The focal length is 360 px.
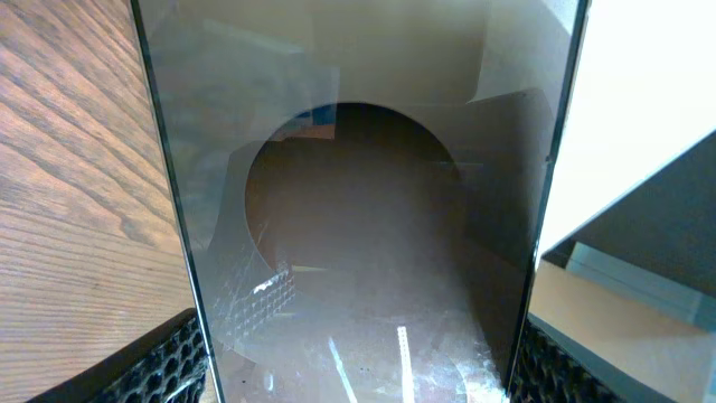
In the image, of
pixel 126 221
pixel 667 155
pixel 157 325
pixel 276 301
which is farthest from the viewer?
pixel 667 155

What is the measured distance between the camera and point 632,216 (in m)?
0.702

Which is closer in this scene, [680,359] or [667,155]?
[667,155]

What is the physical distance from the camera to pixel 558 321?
88.9 cm

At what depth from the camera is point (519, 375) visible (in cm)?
9.0

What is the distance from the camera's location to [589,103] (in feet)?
1.358

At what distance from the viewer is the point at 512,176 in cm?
7.5

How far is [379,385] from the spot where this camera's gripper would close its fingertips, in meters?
0.017

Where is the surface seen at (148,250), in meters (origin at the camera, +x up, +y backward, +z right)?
(-0.035, -0.263, -0.155)

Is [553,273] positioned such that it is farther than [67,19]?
Yes

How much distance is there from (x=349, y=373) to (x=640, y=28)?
1.248 feet

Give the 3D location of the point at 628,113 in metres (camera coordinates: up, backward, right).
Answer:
(0.098, -0.400, 0.297)

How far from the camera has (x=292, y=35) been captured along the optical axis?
2.68 inches

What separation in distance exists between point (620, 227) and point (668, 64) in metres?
0.543

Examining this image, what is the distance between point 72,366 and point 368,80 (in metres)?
0.301

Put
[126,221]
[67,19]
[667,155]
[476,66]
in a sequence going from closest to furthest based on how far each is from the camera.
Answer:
[476,66]
[67,19]
[126,221]
[667,155]

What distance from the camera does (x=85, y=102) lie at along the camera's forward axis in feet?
0.608

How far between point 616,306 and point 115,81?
1.067 meters

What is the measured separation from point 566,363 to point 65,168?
23.6cm

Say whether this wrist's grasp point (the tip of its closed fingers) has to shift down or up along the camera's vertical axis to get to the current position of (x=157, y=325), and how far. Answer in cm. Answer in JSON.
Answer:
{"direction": "down", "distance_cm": 7.1}

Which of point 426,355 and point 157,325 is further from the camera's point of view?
point 157,325

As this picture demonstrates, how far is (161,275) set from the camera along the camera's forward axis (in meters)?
0.287

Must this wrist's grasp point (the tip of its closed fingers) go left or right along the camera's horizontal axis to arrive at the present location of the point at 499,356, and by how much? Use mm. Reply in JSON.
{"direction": "right", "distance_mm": 36}

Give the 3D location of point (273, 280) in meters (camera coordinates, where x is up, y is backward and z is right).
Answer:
(-0.019, -0.087, -0.021)

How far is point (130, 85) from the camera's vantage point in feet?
0.661

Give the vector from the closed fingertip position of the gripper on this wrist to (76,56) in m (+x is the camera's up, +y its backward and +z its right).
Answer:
(0.104, -0.078, -0.136)
